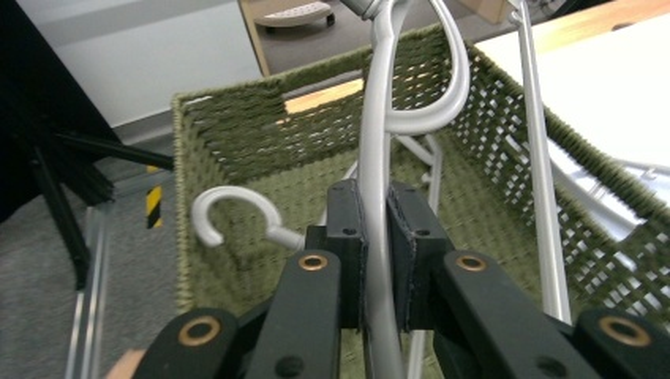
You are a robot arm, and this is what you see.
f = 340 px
The estimated depth of point (139, 195) from the camera is 48.9 inches.
As far as I can tell, point (585, 283) is 9.7 inches from the camera.
Point (258, 190) sits 14.3 inches from the camera.
Of point (381, 262) and point (463, 327), the one with the larger depth is point (381, 262).
The 3D distance between point (463, 327) and point (139, 195) comes to 54.8 inches.
